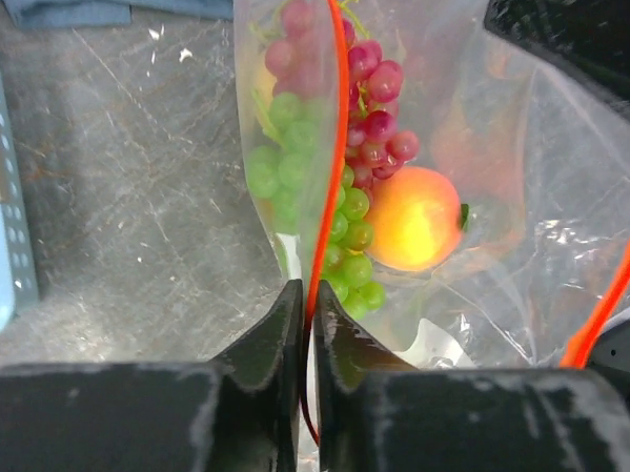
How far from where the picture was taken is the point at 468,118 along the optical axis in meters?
0.375

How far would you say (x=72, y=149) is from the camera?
0.908ft

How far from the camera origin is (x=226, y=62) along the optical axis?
1.020ft

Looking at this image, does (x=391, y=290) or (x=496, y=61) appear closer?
(x=391, y=290)

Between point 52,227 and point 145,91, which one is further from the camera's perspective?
point 145,91

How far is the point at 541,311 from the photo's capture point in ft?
1.285

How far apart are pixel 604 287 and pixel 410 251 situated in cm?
27.3

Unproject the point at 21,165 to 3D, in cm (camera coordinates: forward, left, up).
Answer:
(26.7, 19.4, 4.7)

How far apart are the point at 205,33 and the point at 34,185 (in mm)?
163

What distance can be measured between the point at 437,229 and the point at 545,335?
0.683 ft

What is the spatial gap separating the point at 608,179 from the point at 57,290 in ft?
1.679

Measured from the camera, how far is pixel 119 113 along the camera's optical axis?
28.7 cm

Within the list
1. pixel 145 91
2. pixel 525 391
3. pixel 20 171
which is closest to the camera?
pixel 525 391

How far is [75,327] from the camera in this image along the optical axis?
272 mm

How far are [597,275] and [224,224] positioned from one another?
1.233 feet

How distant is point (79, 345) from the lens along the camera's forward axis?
27.2 cm

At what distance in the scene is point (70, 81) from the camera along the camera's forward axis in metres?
0.278

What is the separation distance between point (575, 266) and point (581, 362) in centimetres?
9.2

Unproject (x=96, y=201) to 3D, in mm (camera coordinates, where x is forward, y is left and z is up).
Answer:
(280, 150, 24)

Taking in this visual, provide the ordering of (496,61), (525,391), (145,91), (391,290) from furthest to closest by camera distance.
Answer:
1. (496,61)
2. (391,290)
3. (145,91)
4. (525,391)

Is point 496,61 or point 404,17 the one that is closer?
point 404,17

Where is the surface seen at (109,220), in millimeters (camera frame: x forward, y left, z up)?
(281, 142, 11)

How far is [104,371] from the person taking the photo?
0.034 m
